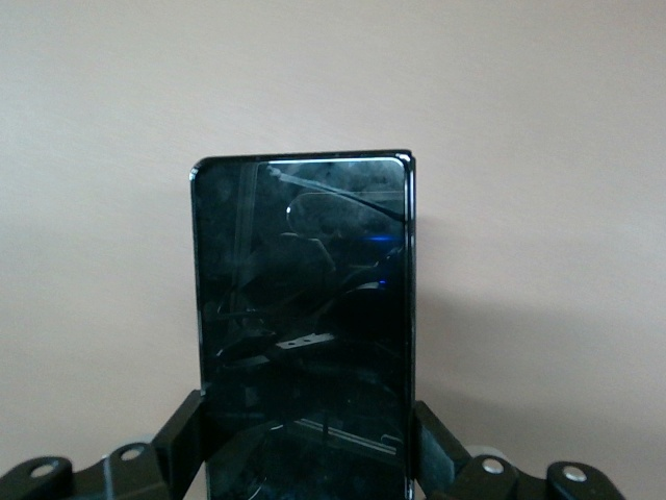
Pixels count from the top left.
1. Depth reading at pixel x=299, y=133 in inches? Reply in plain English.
I'd say 8.0 inches.
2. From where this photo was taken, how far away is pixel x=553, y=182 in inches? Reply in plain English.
It's roughly 7.8 inches from the lens.
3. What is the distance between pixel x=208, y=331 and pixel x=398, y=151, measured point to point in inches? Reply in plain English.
3.2 inches or so.
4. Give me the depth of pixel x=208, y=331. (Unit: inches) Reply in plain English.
5.1 inches or so.
